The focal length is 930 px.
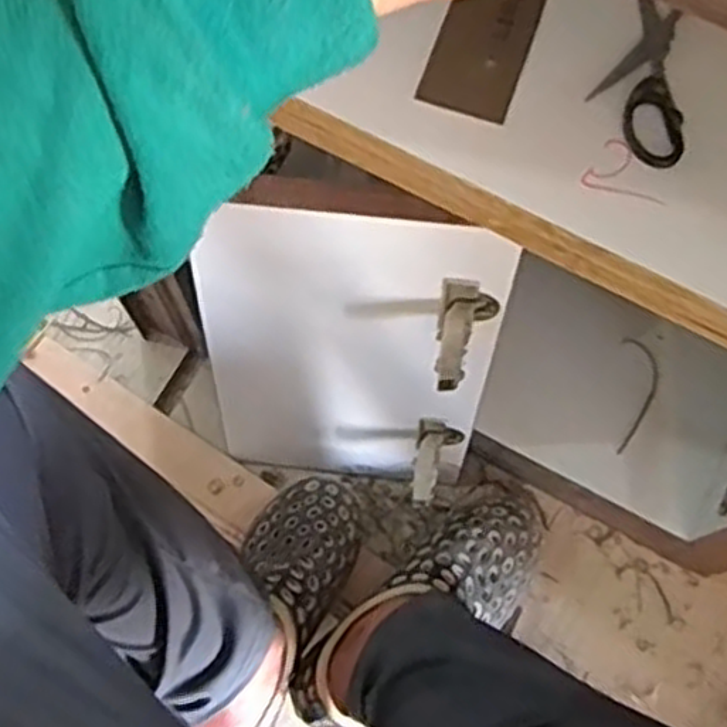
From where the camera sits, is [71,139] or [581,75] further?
[581,75]

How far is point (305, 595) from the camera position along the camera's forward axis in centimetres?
81.9

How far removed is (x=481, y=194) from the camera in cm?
49.8

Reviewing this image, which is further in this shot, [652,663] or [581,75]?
[652,663]

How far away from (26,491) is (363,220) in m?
0.279

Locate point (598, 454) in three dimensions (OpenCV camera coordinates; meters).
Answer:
(0.218, 0.084, 0.864)

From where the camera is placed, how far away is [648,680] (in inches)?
34.77

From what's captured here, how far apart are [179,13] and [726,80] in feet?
1.247

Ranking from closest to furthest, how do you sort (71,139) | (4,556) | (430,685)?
(71,139) < (4,556) < (430,685)

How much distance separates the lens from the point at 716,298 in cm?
46.7

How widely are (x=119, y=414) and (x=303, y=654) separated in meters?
0.299

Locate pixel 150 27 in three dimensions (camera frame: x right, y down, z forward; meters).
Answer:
(-0.051, -0.081, 0.222)

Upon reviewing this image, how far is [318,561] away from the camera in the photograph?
2.751 ft

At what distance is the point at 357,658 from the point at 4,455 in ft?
1.143

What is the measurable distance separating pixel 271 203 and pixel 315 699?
0.421 m

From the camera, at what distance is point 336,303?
0.686 metres

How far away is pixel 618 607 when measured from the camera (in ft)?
2.969

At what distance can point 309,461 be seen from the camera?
0.899 meters

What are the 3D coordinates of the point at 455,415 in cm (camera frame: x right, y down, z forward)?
(8.1, 4.6, 82.1)

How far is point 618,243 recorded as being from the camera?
47.8 centimetres

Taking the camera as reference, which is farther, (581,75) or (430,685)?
(430,685)

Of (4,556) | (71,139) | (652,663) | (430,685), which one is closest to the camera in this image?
(71,139)

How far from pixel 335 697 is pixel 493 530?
0.206 m
